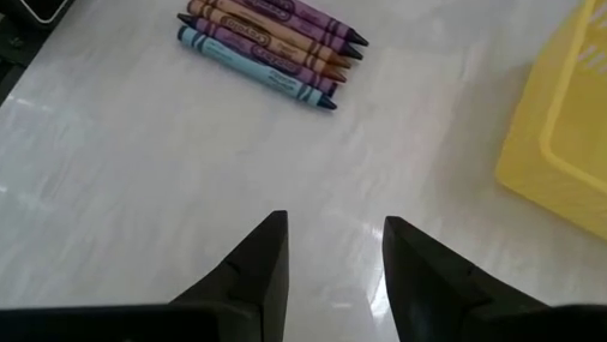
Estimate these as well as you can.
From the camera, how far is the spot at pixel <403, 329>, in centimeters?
9 centimeters

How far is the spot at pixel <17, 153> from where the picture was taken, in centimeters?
18 centimeters

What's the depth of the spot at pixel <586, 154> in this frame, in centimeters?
22 centimeters

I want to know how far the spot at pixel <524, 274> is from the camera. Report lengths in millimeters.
199 millimeters

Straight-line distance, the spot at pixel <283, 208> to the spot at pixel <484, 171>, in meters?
0.11 meters

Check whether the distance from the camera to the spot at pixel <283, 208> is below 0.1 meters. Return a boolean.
False

